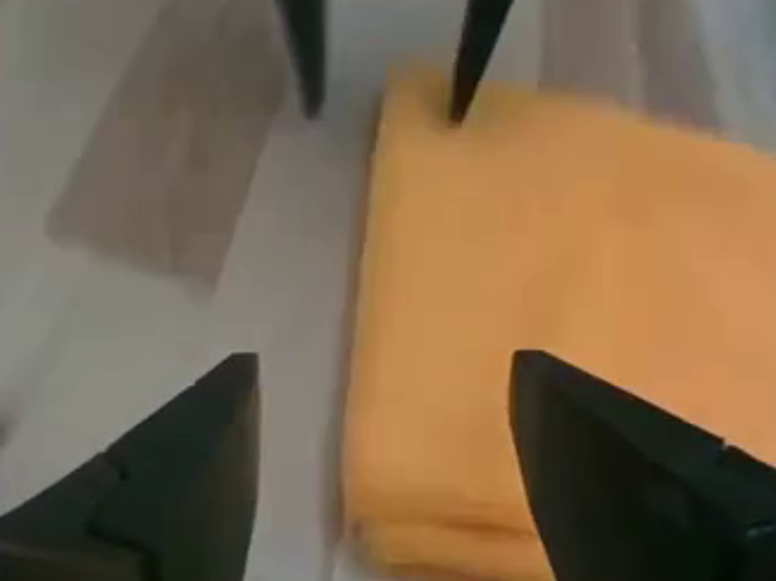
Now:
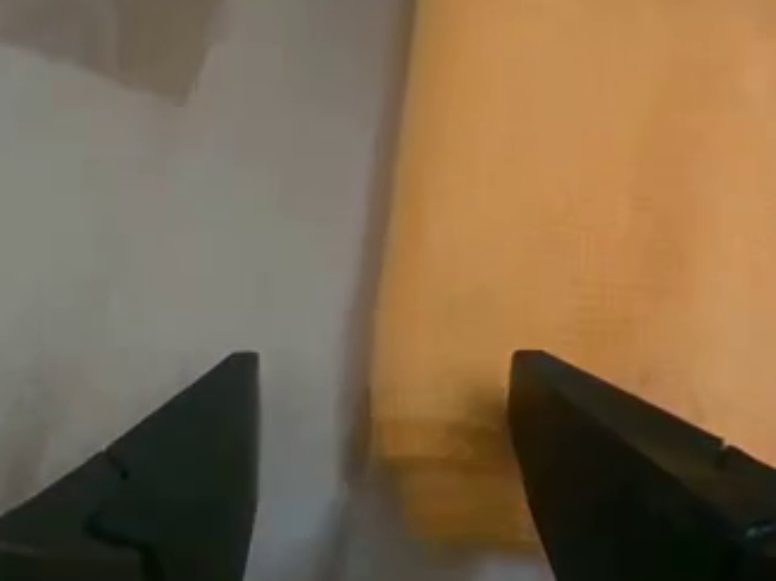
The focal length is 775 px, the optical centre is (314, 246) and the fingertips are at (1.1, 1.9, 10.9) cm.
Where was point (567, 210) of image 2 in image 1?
[472, 355]
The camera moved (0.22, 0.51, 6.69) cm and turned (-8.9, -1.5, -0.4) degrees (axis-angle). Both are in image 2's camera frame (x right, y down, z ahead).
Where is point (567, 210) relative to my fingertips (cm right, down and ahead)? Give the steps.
Same point in image 1: (472, 355)
Lens distortion: small
With the camera's turn undone = (472, 355) rotated by (8.9, 1.5, 0.4) degrees = (491, 235)
Parallax in x = 491 - 567 = -76 px
Pixels from centre = 491 - 314 = 177 px
Depth = (focal length * move right - pixels from centre * move ahead) / parallax = (775 * 0.22 - 177 * 6.69) / (-76) = (170.5 - 1184.13) / (-76) = -1013.63 / (-76) = 13.3 cm
Right of the camera = (x - centre x) * depth / focal length = (567 - 314) * 13.3 / 775 = 4.3 cm
Down from the camera = (y - centre y) * depth / focal length = (210 - 246) * 13.3 / 775 = -0.6 cm
From the fingertips = (right, down, depth) - fingertips = (4.3, -0.6, 13.3) - (1.1, 1.9, 10.9) = (3.2, -2.5, 2.4) cm
Between the fingers? no
